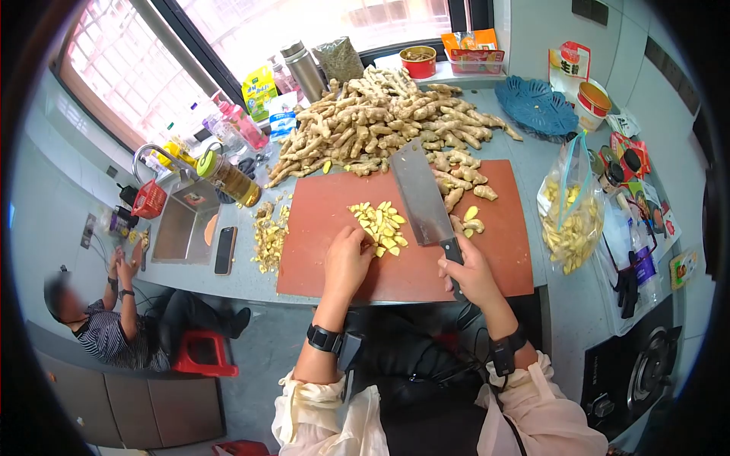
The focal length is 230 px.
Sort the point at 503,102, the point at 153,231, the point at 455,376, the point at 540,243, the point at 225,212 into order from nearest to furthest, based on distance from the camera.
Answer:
the point at 540,243 < the point at 455,376 < the point at 503,102 < the point at 225,212 < the point at 153,231

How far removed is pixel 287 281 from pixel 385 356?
0.290 metres

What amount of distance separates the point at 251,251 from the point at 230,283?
115 millimetres

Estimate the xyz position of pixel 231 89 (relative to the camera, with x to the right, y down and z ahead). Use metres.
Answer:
(-0.528, -0.519, 0.688)

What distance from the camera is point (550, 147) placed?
0.442 meters

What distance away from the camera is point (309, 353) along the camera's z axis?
32.4 cm

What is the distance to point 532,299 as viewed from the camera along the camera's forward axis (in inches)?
14.48

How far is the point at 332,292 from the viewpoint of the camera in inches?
14.18

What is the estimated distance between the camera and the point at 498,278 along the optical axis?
36.2cm

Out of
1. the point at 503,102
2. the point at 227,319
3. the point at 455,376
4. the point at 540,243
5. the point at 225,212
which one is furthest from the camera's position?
the point at 227,319

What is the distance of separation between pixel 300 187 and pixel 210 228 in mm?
631

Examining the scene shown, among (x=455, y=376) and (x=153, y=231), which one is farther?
(x=153, y=231)

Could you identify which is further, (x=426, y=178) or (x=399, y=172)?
(x=399, y=172)

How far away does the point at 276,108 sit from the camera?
70.8 cm

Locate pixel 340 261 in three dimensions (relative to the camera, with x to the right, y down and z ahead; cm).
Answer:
(-4.1, 6.3, 37.6)

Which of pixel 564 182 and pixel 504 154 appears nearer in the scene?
pixel 564 182

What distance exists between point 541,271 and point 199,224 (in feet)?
4.693

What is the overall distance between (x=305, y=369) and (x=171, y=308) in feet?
3.620

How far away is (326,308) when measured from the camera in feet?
1.144

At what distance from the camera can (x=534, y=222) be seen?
39.2cm

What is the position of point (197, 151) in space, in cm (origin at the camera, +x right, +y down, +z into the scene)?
(-85.0, -36.0, 90.9)

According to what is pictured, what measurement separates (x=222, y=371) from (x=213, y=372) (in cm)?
10.3

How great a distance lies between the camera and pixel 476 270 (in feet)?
1.051
